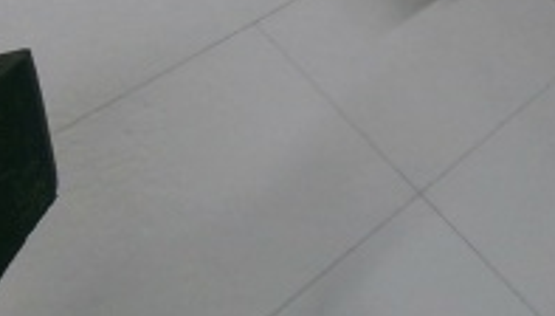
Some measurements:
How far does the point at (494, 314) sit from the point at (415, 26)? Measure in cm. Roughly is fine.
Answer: 12 cm.
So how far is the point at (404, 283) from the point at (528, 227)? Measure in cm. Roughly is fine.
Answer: 5 cm.
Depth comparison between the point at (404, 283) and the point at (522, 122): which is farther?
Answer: The point at (522, 122).
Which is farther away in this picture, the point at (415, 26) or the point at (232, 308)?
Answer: The point at (415, 26).
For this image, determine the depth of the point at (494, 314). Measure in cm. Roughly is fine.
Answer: 19 cm.
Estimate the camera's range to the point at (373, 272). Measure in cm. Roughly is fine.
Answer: 19 cm.
